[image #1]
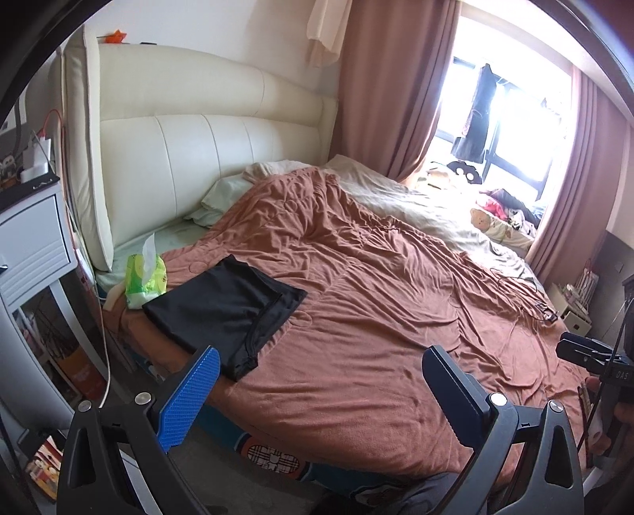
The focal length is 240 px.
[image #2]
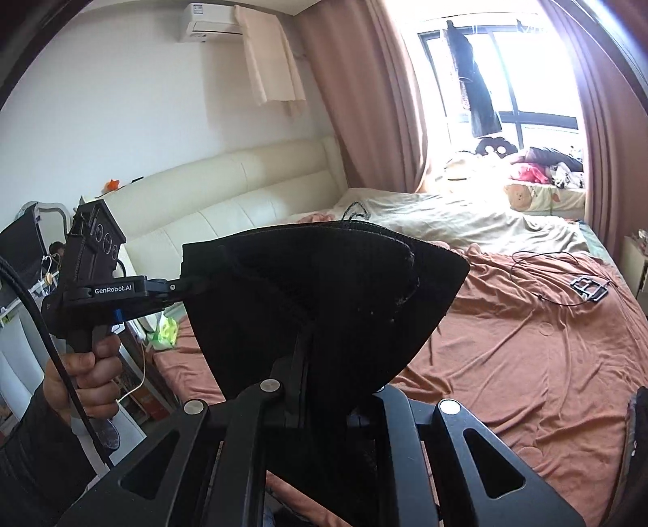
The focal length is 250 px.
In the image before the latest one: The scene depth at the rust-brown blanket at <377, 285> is 69.0 cm.
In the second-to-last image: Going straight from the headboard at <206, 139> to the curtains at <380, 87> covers 117.3 cm.
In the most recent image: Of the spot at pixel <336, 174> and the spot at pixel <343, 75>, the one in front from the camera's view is the spot at pixel <343, 75>.
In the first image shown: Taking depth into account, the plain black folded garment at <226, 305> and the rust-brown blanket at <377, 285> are 42.2 cm apart.
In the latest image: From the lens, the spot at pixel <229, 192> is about 116.9 cm away.
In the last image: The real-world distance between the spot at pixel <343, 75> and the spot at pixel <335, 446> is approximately 167.9 cm.
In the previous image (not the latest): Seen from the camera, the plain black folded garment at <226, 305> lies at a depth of 47.2 cm.
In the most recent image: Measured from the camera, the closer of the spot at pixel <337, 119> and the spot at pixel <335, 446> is the spot at pixel <335, 446>.
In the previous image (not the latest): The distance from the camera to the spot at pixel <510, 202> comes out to 145.3 cm.
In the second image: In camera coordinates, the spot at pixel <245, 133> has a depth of 119.0 cm.
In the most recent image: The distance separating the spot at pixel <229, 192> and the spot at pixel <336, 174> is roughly 79.9 cm.
